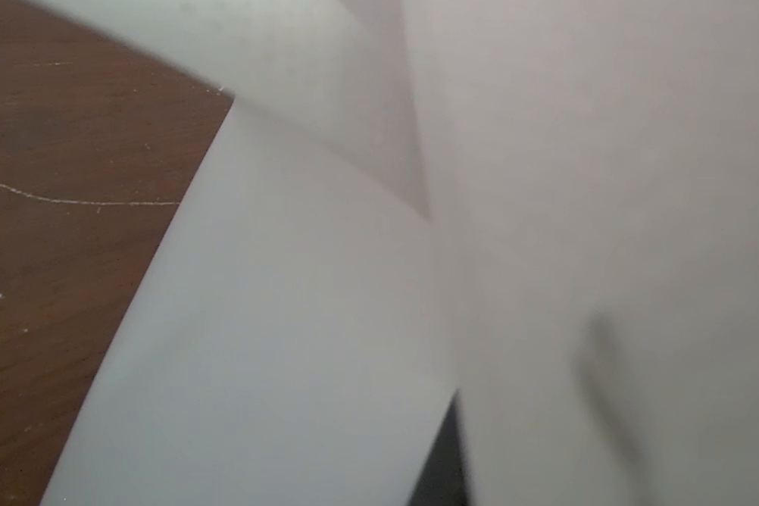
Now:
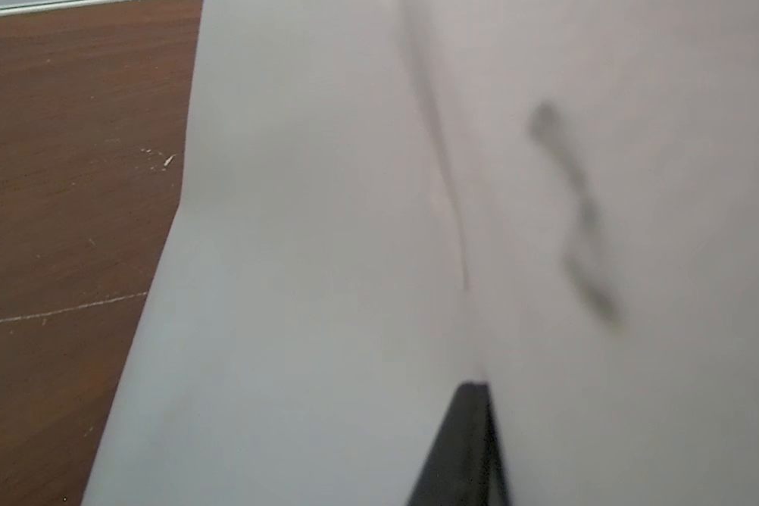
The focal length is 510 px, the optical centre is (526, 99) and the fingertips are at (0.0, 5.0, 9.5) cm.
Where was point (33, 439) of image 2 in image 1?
[80, 315]
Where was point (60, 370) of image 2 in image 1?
[109, 257]
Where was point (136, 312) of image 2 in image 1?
[161, 234]
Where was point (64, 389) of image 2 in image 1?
[111, 276]
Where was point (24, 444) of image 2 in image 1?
[71, 317]
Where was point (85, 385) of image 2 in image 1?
[130, 276]
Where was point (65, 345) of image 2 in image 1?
[115, 236]
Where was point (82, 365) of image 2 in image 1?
[129, 257]
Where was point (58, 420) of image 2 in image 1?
[104, 303]
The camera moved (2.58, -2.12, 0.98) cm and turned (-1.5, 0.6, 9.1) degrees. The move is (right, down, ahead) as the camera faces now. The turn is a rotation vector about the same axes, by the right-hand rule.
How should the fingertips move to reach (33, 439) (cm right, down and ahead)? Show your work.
In image 1: (80, 315)
Lens distortion: small
Without the rotation = (80, 315) rotated by (1.5, -0.6, -9.1) degrees = (115, 369)
Shift in x = 115 - 33 = 82 px
Pixels from centre = 115 - 526 = -411 px
Depth = (focal length × move right - pixels from centre × move ahead) / shift = (510 × 2.58 - (-411) × 0.98) / 82 = (1315.8 - (-402.78)) / 82 = 1718.58 / 82 = 21.0 cm
Right of the camera ≈ -20.5 cm
Down from the camera ≈ 13.1 cm
From the fingertips = (right, down, depth) - fingertips = (-20.5, 13.1, 21.0) - (0.0, 5.0, 9.5) = (-20.5, 8.1, 11.5) cm
Between the fingers? no
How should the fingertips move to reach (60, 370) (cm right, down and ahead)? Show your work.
In image 1: (109, 257)
Lens distortion: small
Without the rotation = (109, 257) rotated by (1.5, -0.6, -9.1) degrees = (133, 308)
Shift in x = 133 - 60 = 73 px
Pixels from centre = 133 - 526 = -393 px
Depth = (focal length × move right - pixels from centre × move ahead) / shift = (510 × 2.58 - (-393) × 0.98) / 73 = (1315.8 - (-385.14)) / 73 = 1700.94 / 73 = 23.3 cm
Right of the camera ≈ -21.4 cm
Down from the camera ≈ 11.5 cm
From the fingertips = (right, down, depth) - fingertips = (-21.4, 11.5, 23.3) - (0.0, 5.0, 9.5) = (-21.4, 6.5, 13.8) cm
Between the fingers? no
